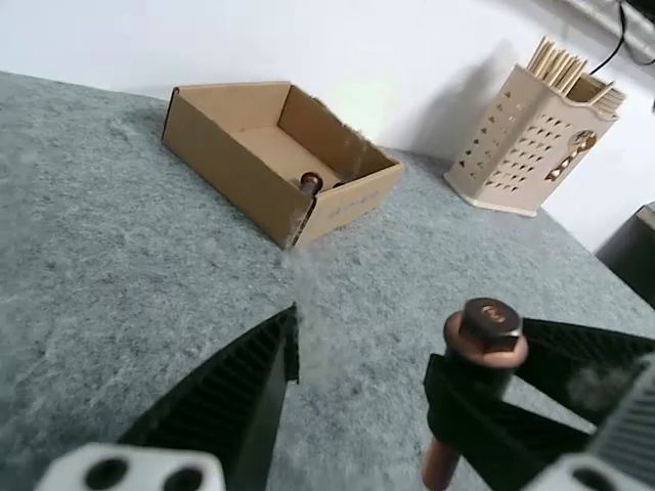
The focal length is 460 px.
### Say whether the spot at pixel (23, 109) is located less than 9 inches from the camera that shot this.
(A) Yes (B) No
(B) No

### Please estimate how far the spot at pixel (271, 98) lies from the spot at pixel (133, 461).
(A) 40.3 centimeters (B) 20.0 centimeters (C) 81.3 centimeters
(A) 40.3 centimeters

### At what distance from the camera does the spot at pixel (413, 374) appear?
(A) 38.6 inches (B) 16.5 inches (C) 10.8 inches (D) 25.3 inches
(C) 10.8 inches

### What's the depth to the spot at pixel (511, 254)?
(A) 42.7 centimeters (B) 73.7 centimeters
(A) 42.7 centimeters

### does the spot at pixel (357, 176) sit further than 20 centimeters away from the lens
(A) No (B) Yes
(B) Yes

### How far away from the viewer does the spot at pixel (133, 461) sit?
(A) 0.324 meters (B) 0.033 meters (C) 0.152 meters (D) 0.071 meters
(D) 0.071 meters

